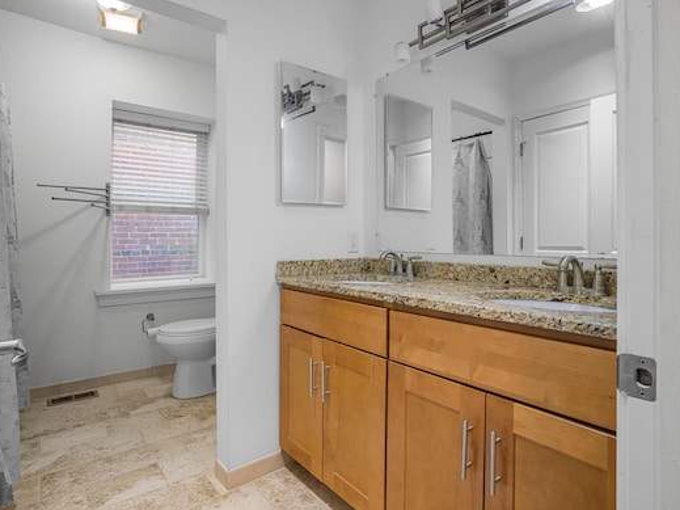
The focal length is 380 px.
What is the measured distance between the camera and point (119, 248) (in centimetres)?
294

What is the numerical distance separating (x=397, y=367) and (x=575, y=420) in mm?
526

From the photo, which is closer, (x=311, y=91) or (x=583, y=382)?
(x=583, y=382)

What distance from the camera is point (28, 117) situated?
246 cm

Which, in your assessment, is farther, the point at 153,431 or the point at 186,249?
the point at 186,249

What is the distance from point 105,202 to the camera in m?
2.76

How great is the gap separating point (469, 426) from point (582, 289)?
0.66 meters

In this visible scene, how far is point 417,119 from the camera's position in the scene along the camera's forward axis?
2.03 m

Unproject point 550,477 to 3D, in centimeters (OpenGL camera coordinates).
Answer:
(49, -52, -92)

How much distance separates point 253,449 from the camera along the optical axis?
180 centimetres

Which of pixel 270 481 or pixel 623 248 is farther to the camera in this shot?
pixel 270 481

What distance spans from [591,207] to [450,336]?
788mm

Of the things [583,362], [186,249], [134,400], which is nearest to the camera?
[583,362]

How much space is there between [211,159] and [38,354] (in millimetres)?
1950

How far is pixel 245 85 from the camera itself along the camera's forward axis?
1.74 metres

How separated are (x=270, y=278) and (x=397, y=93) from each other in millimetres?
1220

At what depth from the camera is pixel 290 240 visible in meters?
1.91

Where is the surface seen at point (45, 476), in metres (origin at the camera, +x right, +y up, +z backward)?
(-1.36, -1.02, -1.73)

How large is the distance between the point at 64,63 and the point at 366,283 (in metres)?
2.61

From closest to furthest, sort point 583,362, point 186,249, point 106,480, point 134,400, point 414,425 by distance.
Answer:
point 583,362 < point 414,425 < point 106,480 < point 134,400 < point 186,249

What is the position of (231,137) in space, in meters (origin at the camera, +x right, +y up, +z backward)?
(-0.50, 0.54, -1.70)

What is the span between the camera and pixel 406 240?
210cm

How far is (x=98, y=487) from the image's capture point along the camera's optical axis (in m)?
1.67
